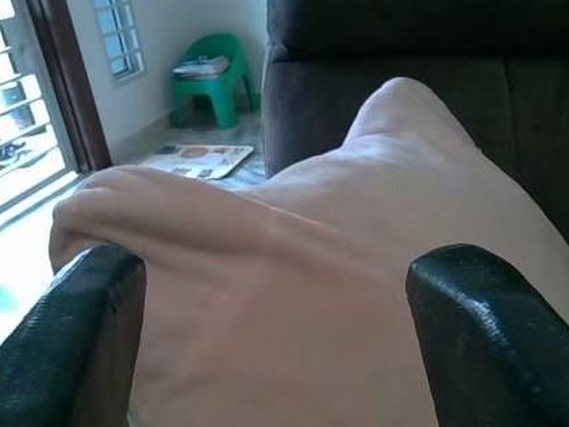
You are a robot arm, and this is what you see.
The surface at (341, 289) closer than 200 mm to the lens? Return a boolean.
false
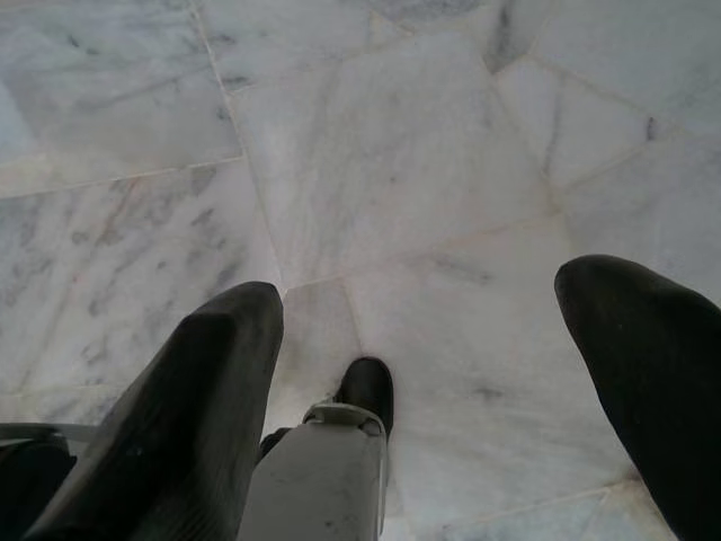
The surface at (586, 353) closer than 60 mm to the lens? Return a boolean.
false
